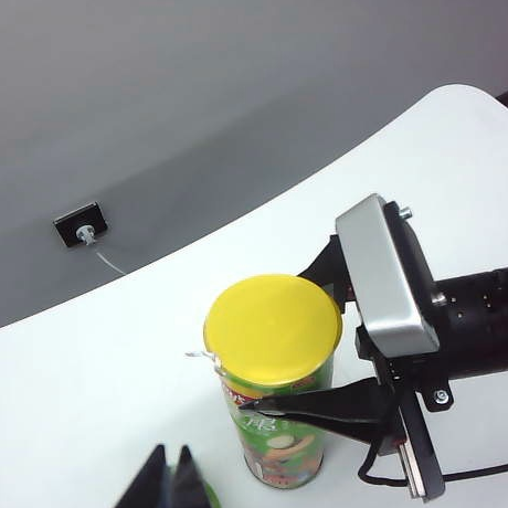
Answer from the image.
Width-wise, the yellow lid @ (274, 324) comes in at 0.074 metres.
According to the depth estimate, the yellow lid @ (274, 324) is 0.277 metres from the camera.
